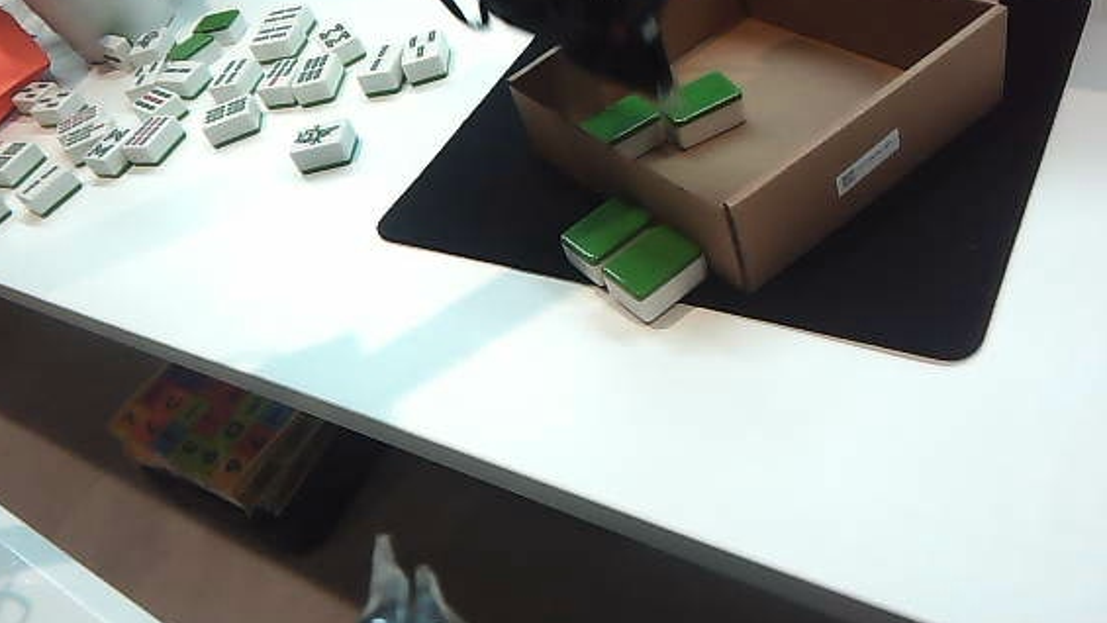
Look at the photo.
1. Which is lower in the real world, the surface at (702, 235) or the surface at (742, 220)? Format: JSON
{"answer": "surface at (702, 235)"}
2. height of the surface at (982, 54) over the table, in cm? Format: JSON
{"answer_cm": 4}
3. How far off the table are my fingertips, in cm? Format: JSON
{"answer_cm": 27}
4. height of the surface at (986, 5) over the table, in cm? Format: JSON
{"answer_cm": 6}
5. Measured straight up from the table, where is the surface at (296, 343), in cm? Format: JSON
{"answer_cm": 0}
